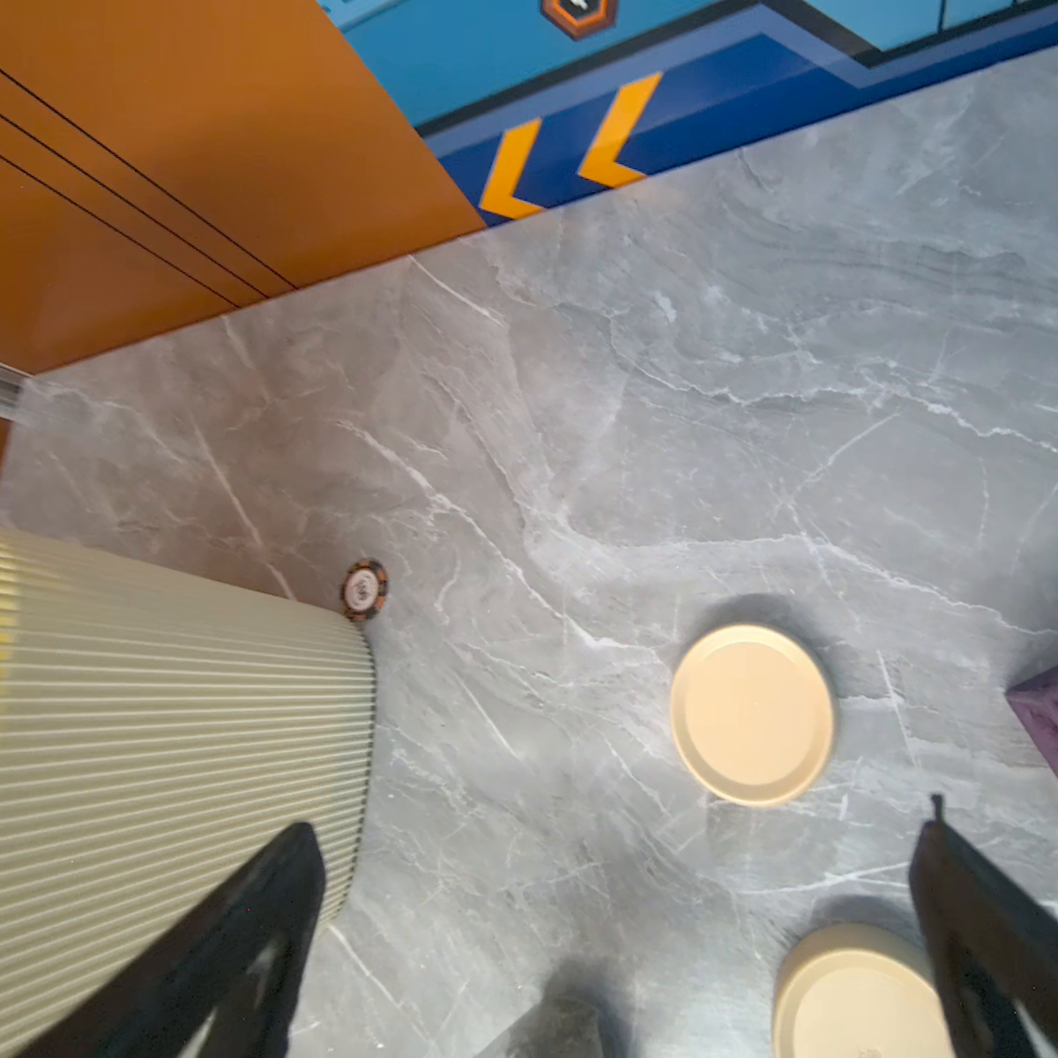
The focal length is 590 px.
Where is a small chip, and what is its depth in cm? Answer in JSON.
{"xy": [364, 590], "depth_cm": 41.5}
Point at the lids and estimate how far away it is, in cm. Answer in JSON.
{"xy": [752, 713], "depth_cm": 29.1}
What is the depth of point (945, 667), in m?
0.283
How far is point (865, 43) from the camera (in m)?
0.353
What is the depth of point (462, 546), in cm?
39.7
